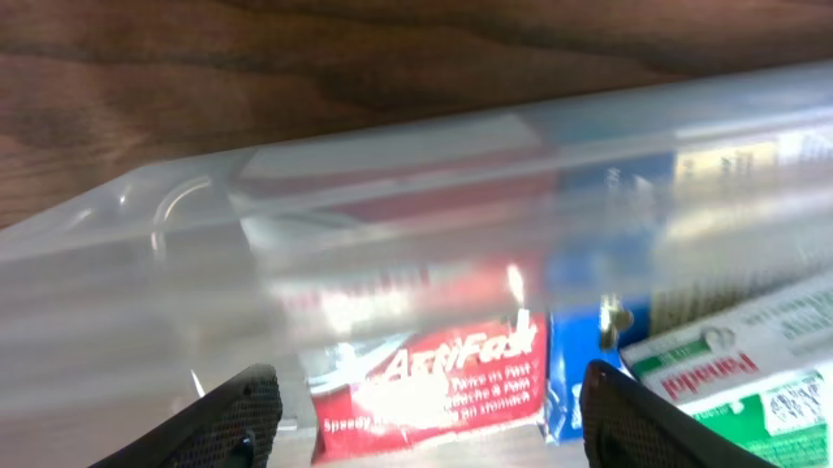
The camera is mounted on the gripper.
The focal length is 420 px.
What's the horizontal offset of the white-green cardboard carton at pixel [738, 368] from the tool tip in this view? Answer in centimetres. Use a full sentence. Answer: Seen from the wrist camera, the white-green cardboard carton is offset from the fingertips by 8.1 cm right.
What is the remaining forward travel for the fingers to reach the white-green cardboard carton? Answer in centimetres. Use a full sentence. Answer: Ignoring sideways offset, the white-green cardboard carton is ahead of the fingertips along the approach axis by 1.0 cm.
